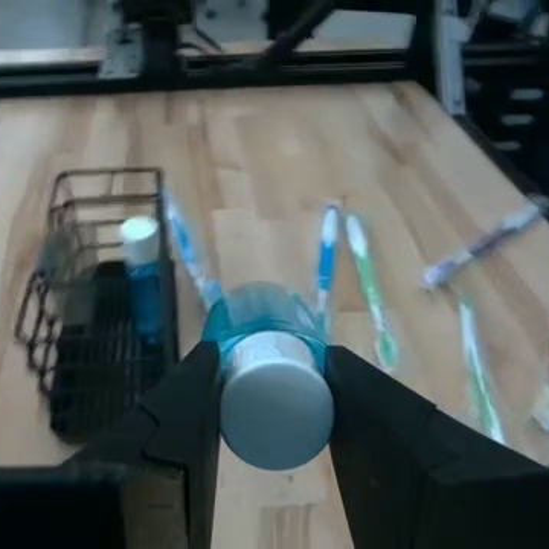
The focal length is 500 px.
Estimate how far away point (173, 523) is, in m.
0.054
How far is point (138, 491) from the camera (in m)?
0.039
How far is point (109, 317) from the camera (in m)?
0.399
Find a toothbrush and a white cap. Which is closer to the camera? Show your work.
Toothbrush: at (385, 345), depth ~ 41.5 cm
White cap: at (276, 398), depth ~ 9.0 cm
Comparison: 9.0 < 41.5
Answer: white cap
